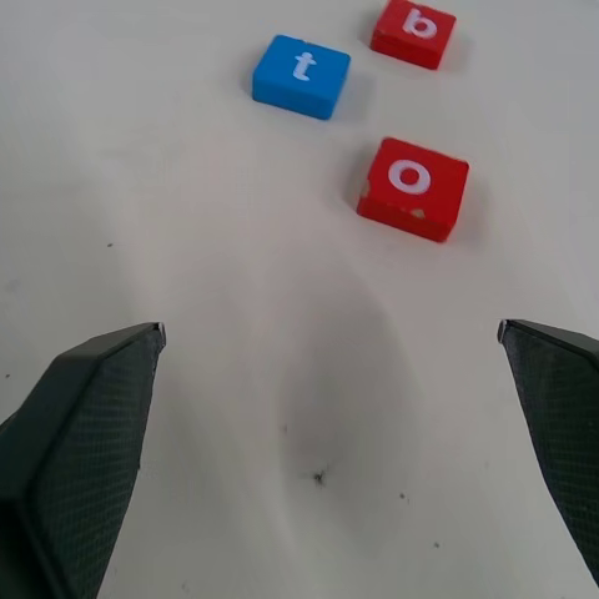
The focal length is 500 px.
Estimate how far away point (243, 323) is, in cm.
14.7
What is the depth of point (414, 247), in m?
0.168
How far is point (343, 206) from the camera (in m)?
0.174
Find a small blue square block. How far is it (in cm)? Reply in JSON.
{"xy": [298, 75], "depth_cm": 18.5}
